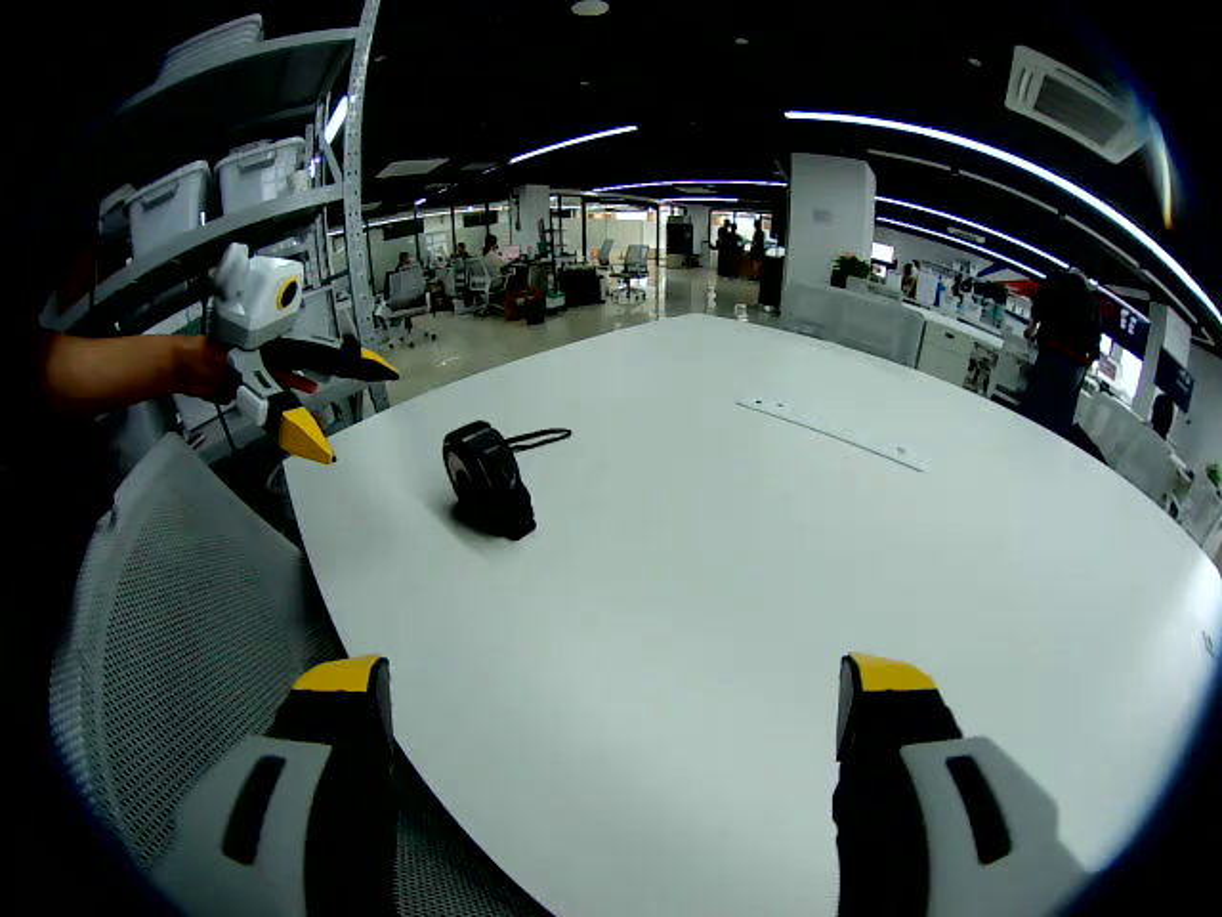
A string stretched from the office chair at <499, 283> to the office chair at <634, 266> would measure 77.8 inches.
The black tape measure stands 3.2 inches high.
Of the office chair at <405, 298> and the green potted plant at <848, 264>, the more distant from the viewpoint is the office chair.
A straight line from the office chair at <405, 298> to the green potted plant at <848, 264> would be 178.3 inches long.
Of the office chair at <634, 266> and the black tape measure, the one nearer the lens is the black tape measure.
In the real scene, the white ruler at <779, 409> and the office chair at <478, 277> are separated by 200.3 inches, point to point.
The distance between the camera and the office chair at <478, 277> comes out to 179.4 inches.
